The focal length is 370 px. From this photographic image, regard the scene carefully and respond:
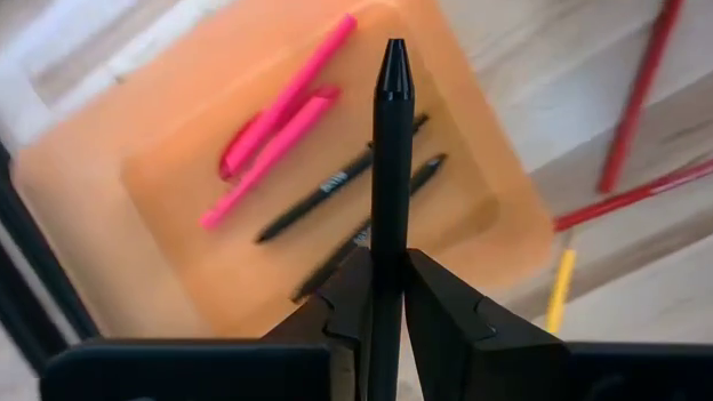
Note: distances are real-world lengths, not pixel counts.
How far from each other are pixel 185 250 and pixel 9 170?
0.489 feet

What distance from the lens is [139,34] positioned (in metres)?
0.250

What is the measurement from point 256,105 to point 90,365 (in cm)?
23.3

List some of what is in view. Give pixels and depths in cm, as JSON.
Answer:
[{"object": "orange tray", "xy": [163, 223], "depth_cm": 26.9}, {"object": "black pen", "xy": [391, 143], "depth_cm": 9.1}]

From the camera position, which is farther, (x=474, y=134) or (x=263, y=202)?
(x=263, y=202)

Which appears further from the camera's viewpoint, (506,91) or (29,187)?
(29,187)

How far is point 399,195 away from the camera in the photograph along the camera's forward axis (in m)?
0.095

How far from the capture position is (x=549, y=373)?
0.041 meters

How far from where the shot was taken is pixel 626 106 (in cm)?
21.8

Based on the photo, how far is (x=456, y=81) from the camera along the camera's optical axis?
230mm

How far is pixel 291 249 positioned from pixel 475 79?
16.5 cm

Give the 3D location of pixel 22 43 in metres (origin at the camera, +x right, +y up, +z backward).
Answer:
(-0.237, 0.111, -0.263)

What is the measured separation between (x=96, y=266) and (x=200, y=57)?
0.176 metres

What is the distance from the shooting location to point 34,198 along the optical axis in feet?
0.914

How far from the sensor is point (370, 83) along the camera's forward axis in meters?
0.237

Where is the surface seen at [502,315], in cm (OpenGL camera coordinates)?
(2.6, -2.1, -6.6)

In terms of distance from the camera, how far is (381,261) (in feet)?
0.328

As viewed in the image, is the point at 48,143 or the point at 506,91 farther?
the point at 48,143
